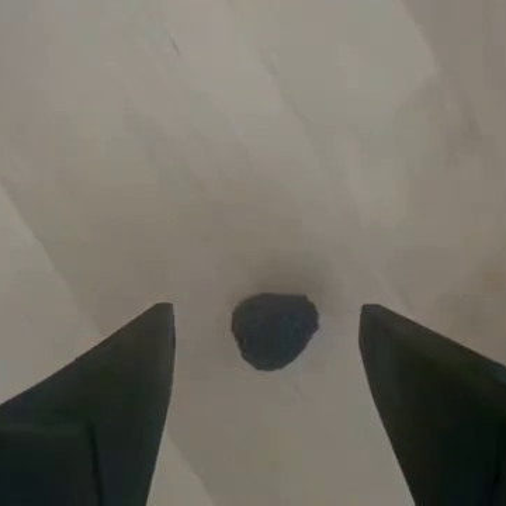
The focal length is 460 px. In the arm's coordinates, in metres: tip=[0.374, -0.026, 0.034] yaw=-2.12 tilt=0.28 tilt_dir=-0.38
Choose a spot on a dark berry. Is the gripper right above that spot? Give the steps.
Dark berry: pixel (276, 331)
Going straight down, the gripper lands at: (272, 302)
Error right in the picture ≈ 0.001 m
Error up in the picture ≈ -0.009 m
Picture right, in the arm's axes = (cos(yaw), sin(yaw)) = (cos(-2.12), sin(-2.12)) = (-0.522, -0.853)
Picture up, in the arm's axes = (-sin(yaw), cos(yaw)) = (0.853, -0.522)
Move = error right × picture right + error up × picture up = 0.001 × (-0.522, -0.853) + (-0.009) × (0.853, -0.522) = (-0.008, 0.004) m
Target = tip + move = (0.374, -0.026) + (-0.008, 0.004) = (0.366, -0.022) m
Length of the move = √((-0.008)² + 0.004²) = 0.009 m
Lined up (within 0.02 m)? 0.009 < 0.02, so yes
